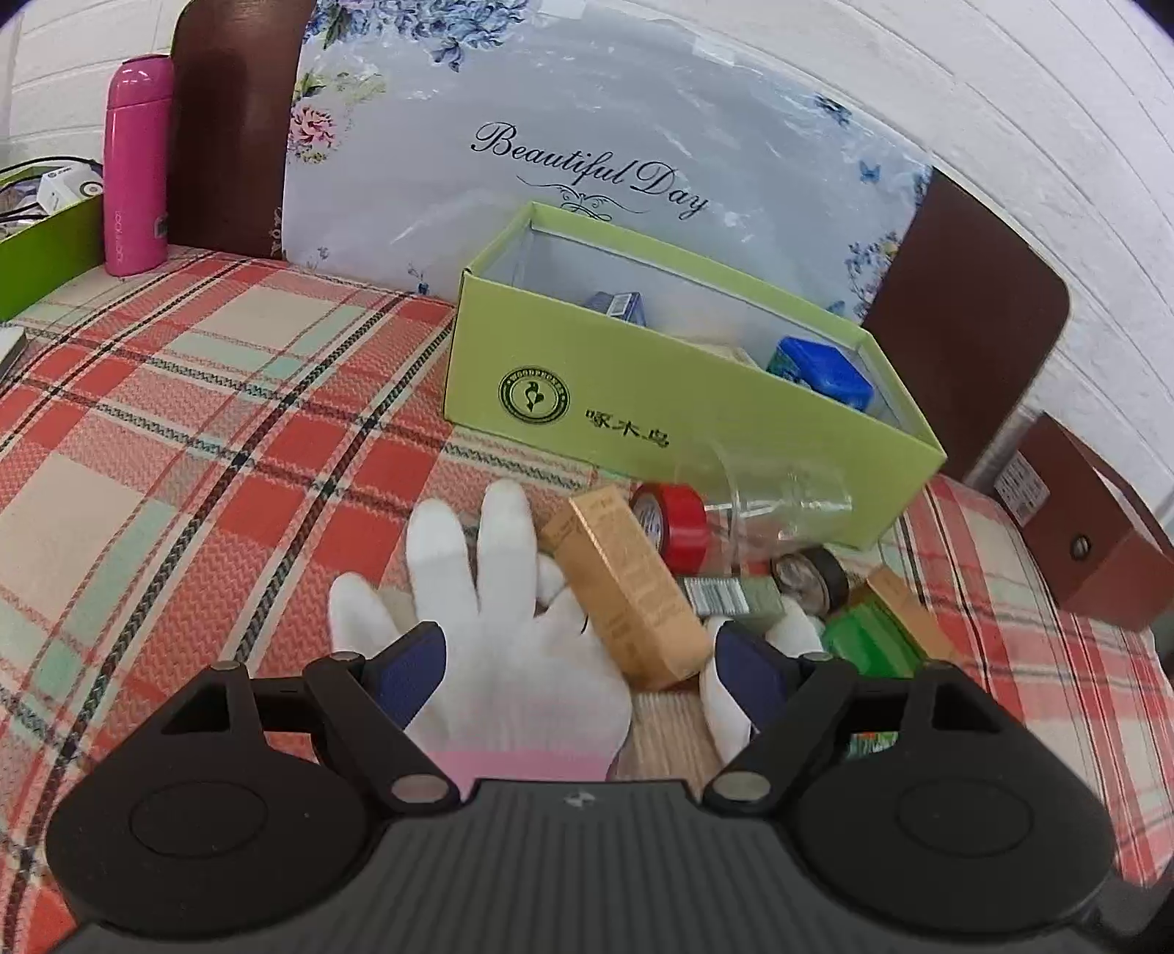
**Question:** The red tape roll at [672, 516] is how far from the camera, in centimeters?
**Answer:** 22.5 cm

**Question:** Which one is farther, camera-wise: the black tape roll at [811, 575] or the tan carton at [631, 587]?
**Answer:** The black tape roll

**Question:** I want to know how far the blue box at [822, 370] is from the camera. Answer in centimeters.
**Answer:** 30.5 cm

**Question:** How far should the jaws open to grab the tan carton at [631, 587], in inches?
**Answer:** 1.4 in

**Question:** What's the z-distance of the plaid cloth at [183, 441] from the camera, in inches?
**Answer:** 8.7 in

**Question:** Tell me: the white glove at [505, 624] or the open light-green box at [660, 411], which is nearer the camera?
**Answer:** The white glove

